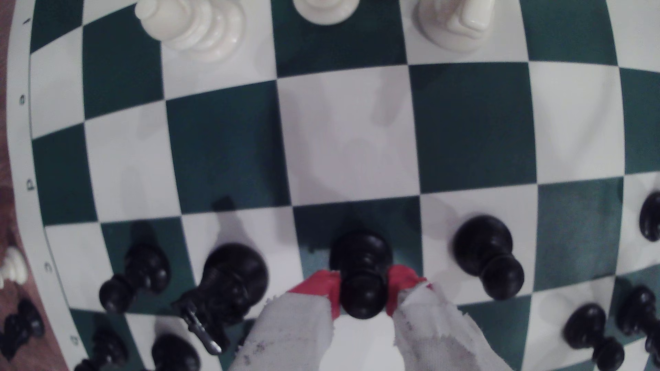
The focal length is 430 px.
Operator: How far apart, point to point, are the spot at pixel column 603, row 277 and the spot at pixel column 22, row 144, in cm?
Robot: 22.8
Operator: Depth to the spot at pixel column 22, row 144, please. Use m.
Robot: 0.120
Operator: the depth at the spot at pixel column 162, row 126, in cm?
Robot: 11.6
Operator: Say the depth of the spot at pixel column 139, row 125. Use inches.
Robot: 4.6
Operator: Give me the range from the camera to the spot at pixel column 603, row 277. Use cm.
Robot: 11.9
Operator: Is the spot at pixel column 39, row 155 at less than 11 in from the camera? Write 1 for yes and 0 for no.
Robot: 1
